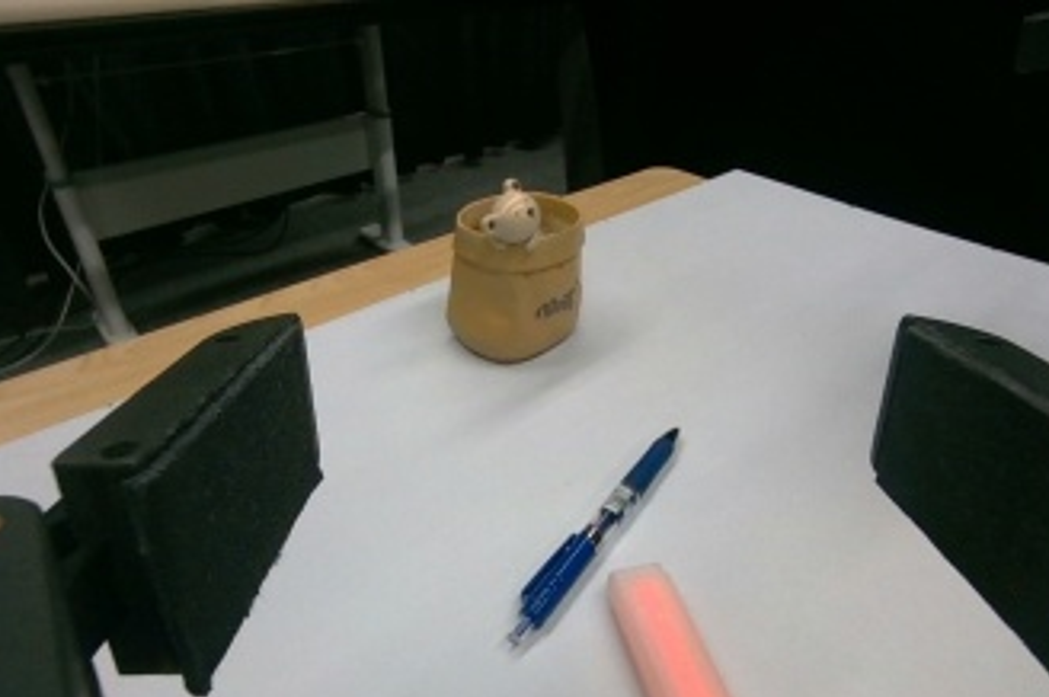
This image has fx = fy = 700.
- How wide is the pot, for grasping purposes?
[A] 0.076 m
[B] 0.157 m
- [A]
- Which is the closer of the two, the pen or the pot?
[A] the pot
[B] the pen
- [B]
